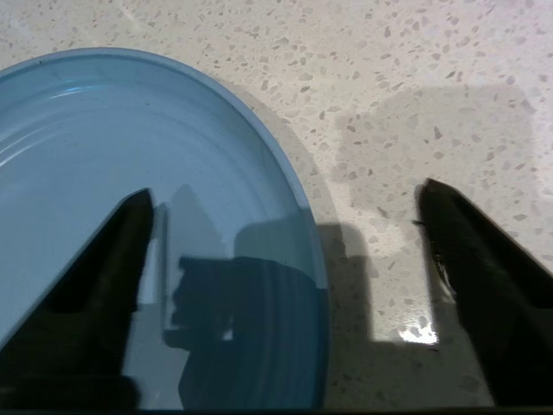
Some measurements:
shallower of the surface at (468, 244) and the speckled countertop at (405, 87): surface at (468, 244)
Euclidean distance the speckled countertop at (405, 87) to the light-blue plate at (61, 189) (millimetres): 142
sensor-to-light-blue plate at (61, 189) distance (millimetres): 152
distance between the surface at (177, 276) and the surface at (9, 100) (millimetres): 106
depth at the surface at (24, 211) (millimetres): 153
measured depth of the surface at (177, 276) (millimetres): 135
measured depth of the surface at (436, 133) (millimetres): 133
